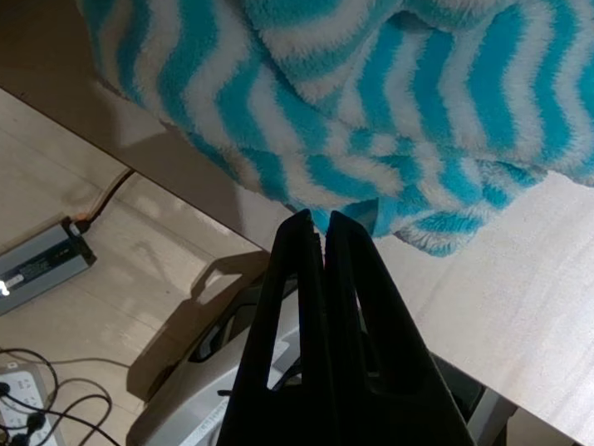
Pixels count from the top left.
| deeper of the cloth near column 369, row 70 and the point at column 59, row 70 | The point at column 59, row 70 |
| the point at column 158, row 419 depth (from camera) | 856mm |
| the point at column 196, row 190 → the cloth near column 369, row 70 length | 106mm |
